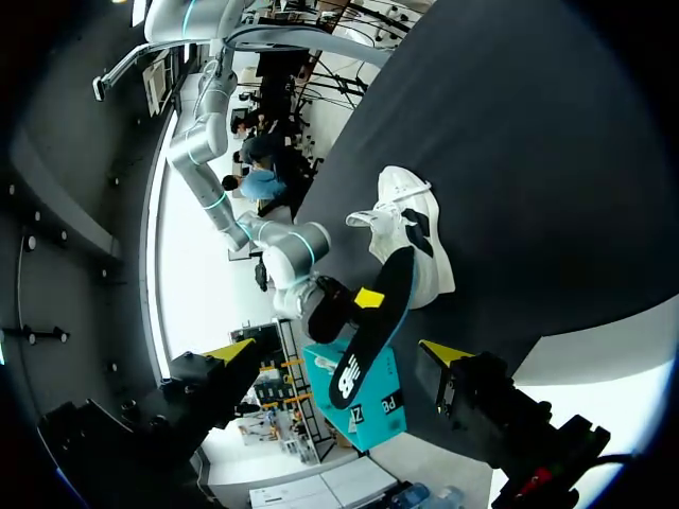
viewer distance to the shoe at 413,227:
370 mm
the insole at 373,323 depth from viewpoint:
296 mm
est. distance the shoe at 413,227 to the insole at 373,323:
181 mm
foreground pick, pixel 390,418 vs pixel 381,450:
Pixel 390,418
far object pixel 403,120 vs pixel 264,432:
Pixel 264,432
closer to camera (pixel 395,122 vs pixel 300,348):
Pixel 395,122
